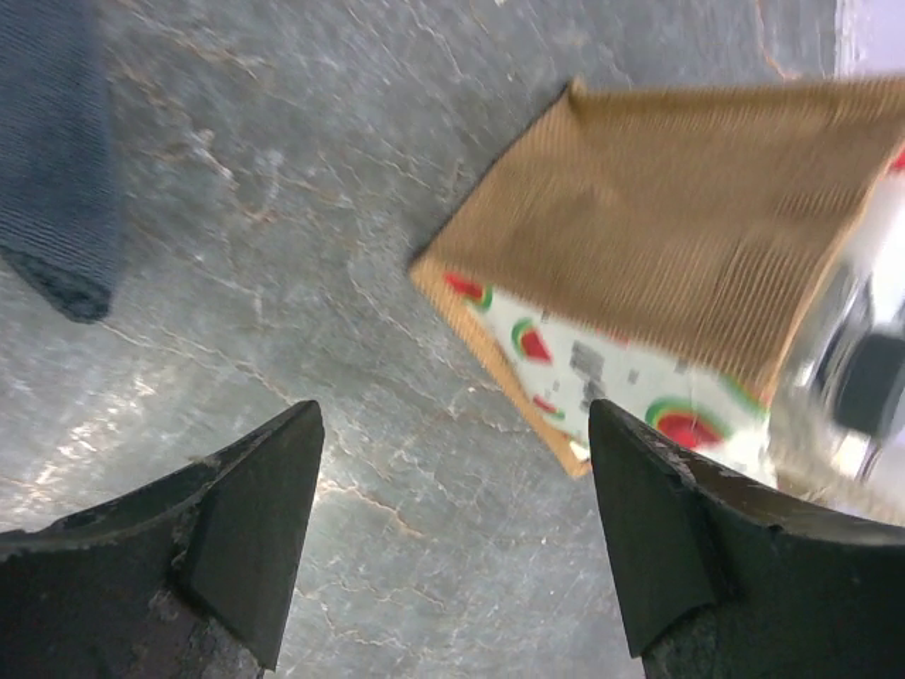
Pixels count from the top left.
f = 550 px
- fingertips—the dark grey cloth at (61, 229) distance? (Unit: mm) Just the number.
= 125
